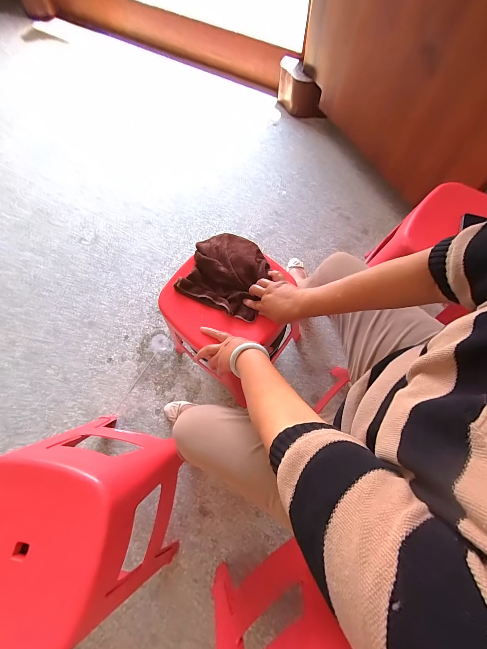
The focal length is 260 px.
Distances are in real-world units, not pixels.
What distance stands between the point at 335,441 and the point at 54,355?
1.182m

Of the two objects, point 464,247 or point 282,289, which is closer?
point 464,247

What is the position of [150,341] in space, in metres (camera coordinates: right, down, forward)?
(-0.380, 0.071, 1.082)

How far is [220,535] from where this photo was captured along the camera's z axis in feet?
2.844

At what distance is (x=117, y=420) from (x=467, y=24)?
1429 millimetres

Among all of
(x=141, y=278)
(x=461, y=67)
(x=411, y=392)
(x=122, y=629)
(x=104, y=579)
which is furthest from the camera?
(x=141, y=278)

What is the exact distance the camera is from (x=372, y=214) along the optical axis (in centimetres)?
122.4

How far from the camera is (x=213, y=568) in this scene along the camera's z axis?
84.1 cm

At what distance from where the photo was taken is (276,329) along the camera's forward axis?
61.8cm

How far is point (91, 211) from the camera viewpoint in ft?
4.288

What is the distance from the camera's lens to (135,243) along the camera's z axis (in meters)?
1.244

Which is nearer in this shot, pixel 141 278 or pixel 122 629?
pixel 122 629

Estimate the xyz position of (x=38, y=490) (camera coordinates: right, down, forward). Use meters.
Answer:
(-0.378, 0.306, 0.490)

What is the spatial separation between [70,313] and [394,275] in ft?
3.967

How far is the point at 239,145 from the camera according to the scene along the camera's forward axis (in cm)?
146.8

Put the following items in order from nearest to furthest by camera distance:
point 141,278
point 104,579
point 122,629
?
point 104,579
point 122,629
point 141,278

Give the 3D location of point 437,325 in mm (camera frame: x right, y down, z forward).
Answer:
(361, 2, 492)

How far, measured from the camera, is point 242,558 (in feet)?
2.772

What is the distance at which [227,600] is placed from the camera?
65.8cm

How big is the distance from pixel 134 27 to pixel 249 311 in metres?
2.514

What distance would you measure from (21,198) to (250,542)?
1833 millimetres

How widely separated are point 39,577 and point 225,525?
56.1 centimetres

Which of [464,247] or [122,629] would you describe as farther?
[122,629]
